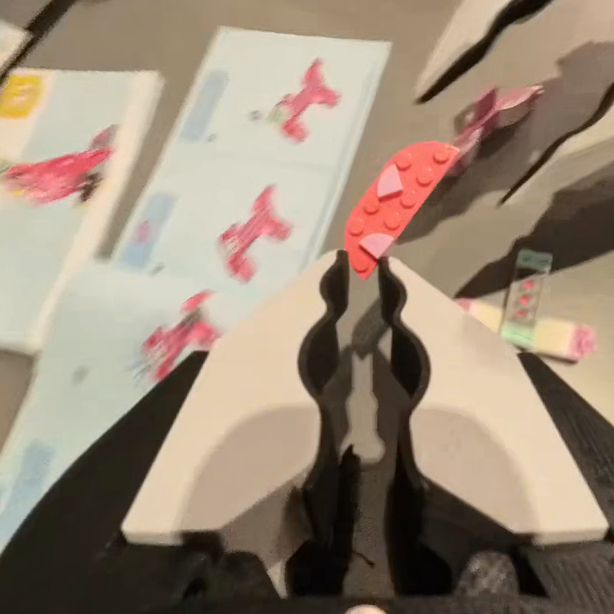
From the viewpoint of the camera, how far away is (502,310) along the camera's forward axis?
0.233m

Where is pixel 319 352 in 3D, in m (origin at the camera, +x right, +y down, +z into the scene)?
(0.004, 0.010, 0.101)

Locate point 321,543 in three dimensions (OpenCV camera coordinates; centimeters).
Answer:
(0.9, 11.0, 22.4)

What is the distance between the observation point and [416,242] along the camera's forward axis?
262 millimetres

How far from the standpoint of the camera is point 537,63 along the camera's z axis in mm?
272

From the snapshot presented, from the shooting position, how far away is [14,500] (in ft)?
0.932

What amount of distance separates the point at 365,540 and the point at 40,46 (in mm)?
417

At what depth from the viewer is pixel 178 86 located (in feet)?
1.132

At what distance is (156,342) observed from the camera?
257 millimetres

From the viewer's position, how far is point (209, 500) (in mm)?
70

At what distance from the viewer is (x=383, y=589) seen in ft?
0.714

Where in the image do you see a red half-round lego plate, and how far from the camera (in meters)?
[396, 199], 0.142 meters
